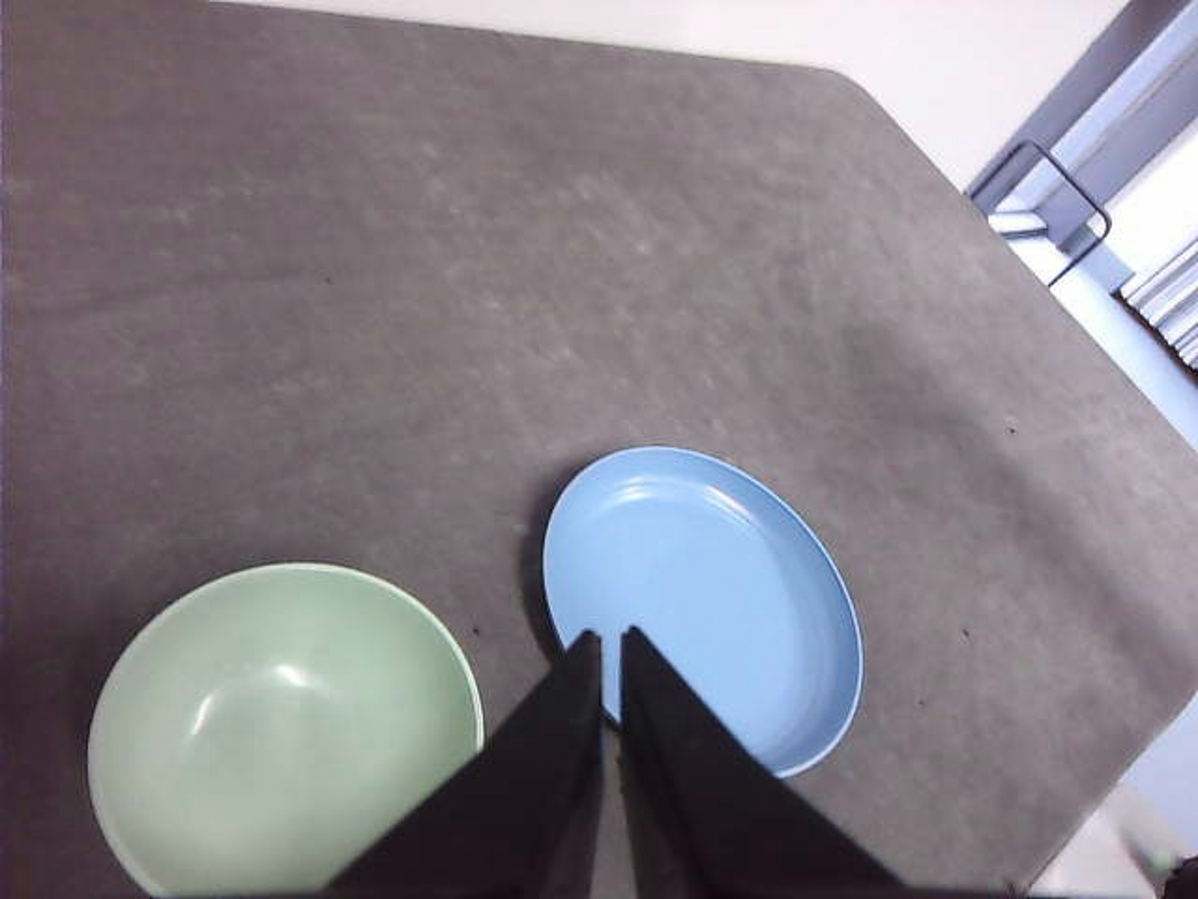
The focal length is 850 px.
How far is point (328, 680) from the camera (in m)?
0.376
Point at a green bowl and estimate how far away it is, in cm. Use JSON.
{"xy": [281, 716], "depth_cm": 36.3}
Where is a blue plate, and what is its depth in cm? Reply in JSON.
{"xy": [667, 542], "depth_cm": 50.8}
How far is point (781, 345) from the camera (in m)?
0.689
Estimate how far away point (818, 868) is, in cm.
6.8
